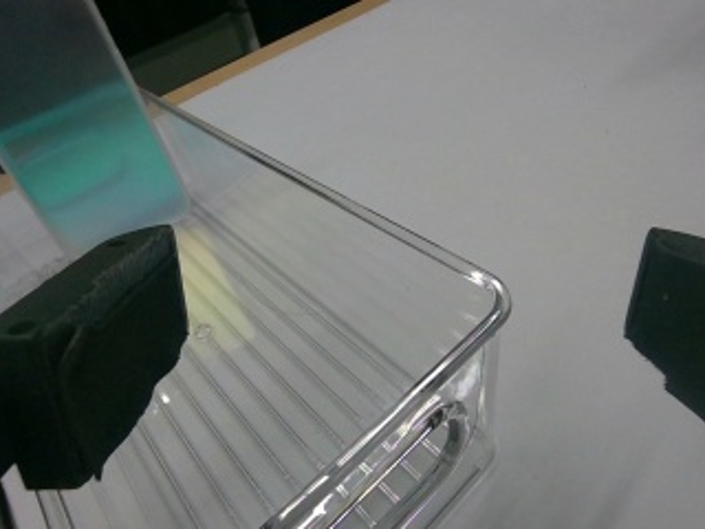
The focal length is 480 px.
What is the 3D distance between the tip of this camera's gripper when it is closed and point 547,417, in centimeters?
8.9

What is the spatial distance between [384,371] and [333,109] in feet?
0.789

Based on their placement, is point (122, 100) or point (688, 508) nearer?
point (688, 508)

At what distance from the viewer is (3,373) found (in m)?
0.063

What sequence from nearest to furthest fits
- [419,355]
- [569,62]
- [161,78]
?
[419,355], [569,62], [161,78]

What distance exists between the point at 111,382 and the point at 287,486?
10.7 cm

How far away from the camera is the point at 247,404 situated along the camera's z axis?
18.8cm

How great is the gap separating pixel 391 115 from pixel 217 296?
18.6 cm

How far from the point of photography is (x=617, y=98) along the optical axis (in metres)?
0.303

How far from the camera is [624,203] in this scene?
0.230 metres

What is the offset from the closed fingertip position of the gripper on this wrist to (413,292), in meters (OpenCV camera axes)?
(0.013, 0.010, 0.103)

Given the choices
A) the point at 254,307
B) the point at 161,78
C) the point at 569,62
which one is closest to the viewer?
the point at 254,307

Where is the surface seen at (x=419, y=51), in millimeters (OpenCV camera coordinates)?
(60, -187, 418)

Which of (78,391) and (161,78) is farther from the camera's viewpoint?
(161,78)

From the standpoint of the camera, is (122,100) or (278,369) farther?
(122,100)

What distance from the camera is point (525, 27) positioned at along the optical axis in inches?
16.39

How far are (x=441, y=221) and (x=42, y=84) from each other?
203mm

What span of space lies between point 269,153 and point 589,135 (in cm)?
20.6

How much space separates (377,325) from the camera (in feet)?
0.673

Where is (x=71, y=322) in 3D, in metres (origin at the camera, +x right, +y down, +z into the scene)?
(-0.038, 0.008, 0.066)

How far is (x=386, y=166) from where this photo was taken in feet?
0.963

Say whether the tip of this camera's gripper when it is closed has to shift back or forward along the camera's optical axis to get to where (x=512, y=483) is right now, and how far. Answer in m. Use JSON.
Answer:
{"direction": "forward", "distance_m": 0.037}

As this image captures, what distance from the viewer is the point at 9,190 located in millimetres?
256

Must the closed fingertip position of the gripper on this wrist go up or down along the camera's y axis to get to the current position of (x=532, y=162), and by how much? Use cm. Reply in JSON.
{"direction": "up", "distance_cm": 6.1}

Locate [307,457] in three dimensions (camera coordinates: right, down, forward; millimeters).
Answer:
(-16, 68, 168)

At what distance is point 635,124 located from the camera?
278mm

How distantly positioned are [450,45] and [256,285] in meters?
0.302
